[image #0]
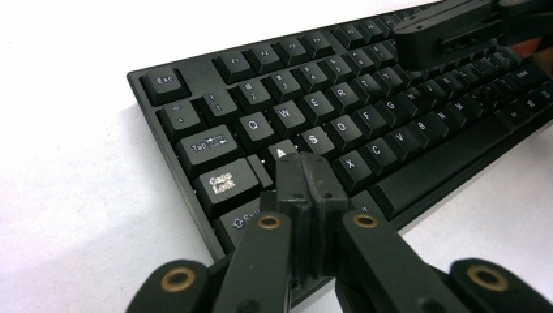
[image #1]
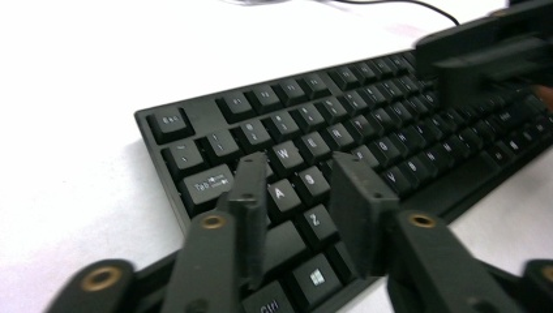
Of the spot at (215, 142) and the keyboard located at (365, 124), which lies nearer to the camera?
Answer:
The spot at (215, 142)
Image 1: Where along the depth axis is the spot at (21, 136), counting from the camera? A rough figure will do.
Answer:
About 141 mm
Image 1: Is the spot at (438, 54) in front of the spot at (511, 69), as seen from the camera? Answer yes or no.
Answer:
No
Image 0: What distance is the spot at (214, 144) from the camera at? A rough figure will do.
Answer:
About 125 mm
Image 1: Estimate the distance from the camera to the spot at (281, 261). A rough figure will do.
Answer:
About 119 mm
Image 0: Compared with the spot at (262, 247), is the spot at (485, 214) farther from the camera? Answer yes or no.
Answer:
Yes
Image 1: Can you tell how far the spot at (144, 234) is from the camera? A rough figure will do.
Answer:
About 130 mm
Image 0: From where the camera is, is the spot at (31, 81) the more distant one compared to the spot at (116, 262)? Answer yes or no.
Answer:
Yes
